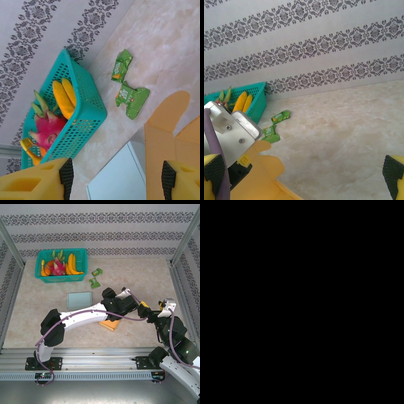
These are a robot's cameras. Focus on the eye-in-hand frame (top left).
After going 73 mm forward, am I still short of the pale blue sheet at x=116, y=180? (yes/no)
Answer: yes
